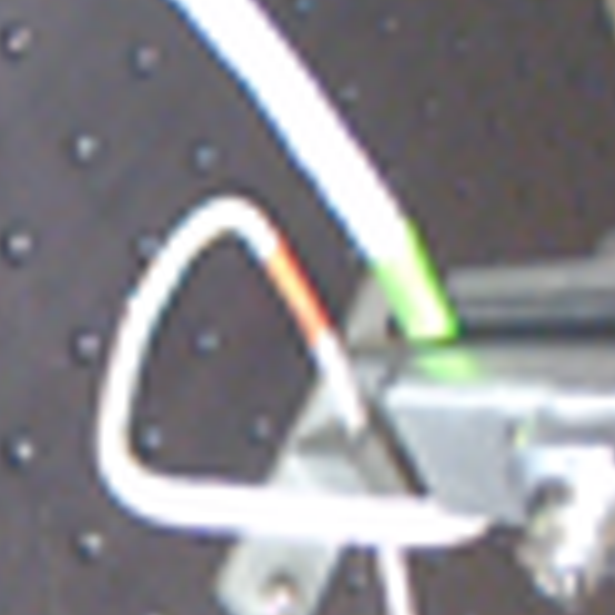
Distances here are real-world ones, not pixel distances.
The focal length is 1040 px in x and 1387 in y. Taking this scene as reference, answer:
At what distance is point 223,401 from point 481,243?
11.3cm

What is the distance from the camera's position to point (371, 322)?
295 millimetres

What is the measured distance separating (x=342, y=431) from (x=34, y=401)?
0.297 ft

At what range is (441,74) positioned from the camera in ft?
1.072

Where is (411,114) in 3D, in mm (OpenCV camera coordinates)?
(32, -44, 317)

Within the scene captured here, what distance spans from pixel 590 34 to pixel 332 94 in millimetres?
142

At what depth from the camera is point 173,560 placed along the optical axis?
10.04 inches

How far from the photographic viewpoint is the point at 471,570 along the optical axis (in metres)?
0.334

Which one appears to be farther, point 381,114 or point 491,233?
point 491,233

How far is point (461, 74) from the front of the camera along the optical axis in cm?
33.3

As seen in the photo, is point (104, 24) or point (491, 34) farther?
point (491, 34)

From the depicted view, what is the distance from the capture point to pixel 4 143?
22.6cm

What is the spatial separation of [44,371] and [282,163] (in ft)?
0.270

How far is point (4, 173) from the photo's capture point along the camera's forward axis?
8.88 inches

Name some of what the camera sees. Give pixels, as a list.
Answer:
- cable (243, 54)

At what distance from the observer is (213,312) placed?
26.4cm

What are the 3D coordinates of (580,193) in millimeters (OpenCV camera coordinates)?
(102, -32, 379)

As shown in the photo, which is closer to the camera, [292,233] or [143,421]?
[143,421]
